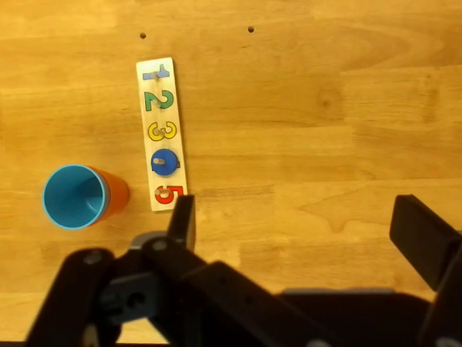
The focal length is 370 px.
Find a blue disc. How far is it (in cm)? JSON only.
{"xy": [166, 164], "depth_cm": 51.9}
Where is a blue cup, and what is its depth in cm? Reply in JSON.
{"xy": [76, 189], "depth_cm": 50.9}
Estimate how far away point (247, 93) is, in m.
0.524
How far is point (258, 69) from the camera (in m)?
0.524
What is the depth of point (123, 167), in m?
0.542
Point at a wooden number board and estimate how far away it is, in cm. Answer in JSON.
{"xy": [155, 70], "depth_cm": 53.8}
